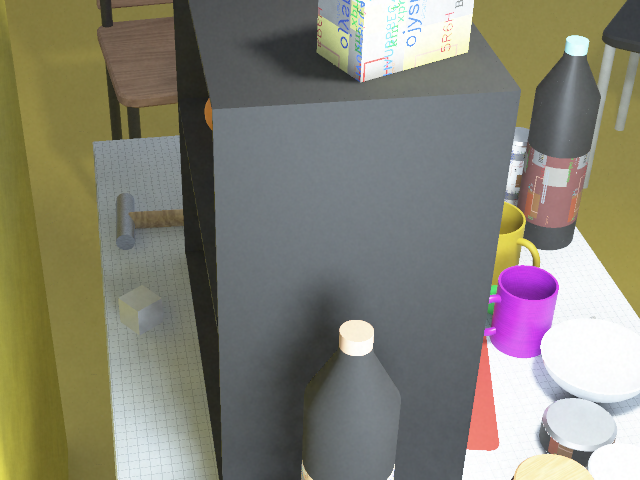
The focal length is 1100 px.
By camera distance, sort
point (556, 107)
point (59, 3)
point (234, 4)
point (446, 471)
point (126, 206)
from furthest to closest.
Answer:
point (59, 3)
point (126, 206)
point (556, 107)
point (446, 471)
point (234, 4)

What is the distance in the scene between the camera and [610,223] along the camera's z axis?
9.605ft

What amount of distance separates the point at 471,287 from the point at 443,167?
14.4cm

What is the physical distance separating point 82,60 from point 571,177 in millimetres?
2431

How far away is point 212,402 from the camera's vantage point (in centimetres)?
131.1

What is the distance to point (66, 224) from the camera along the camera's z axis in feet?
9.333

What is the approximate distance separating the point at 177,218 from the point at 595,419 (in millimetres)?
668

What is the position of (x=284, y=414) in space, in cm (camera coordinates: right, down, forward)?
(-3.6, 17.5, 110.7)

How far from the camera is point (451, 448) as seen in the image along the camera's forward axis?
1.181 metres

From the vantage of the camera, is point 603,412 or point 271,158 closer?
point 271,158

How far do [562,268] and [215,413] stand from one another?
0.564m

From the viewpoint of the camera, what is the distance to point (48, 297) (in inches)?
102.17

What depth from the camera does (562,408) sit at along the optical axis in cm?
127.9

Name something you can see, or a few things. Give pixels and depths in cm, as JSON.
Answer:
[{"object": "mug", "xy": [519, 316], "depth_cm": 136.6}, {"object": "can", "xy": [576, 429], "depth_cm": 125.1}]

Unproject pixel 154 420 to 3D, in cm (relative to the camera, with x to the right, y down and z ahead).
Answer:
(-19.4, 21.2, 129.1)

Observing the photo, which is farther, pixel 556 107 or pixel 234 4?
pixel 556 107

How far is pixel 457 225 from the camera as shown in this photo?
100.9cm

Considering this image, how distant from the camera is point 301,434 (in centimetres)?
112.7
